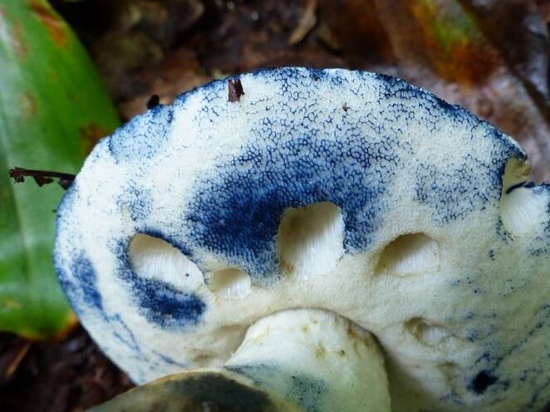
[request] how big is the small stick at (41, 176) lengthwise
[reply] 12 mm
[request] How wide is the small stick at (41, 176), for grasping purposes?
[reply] 3 mm
